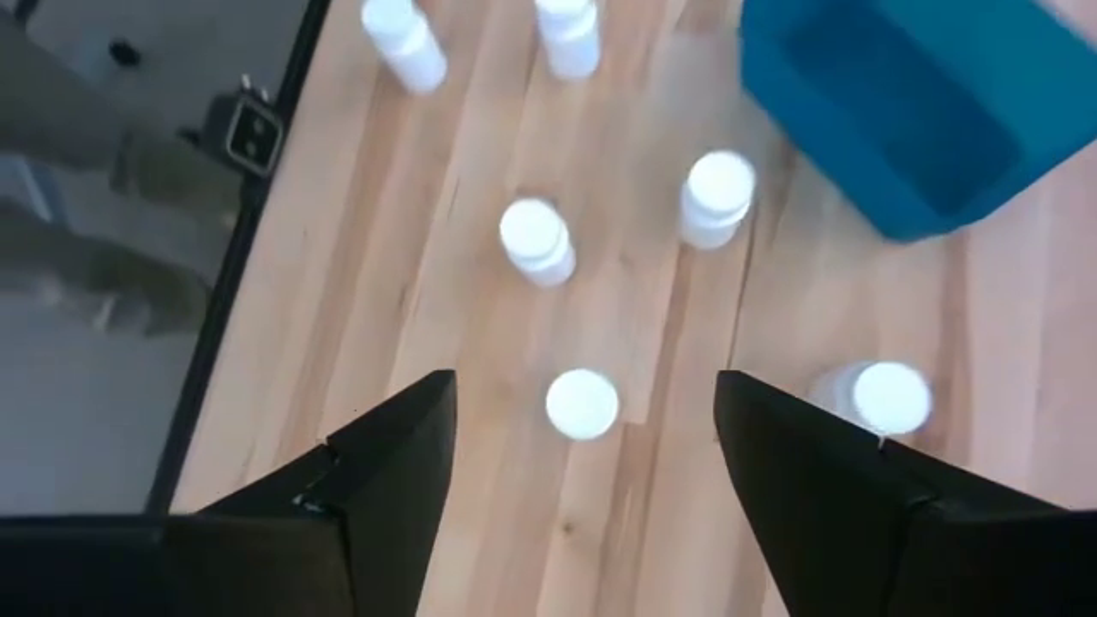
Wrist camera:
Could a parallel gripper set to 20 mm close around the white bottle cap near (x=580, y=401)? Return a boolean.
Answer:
false
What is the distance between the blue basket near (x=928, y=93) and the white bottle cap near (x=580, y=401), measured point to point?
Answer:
The direct distance between the blue basket near (x=928, y=93) and the white bottle cap near (x=580, y=401) works out to 315 mm.
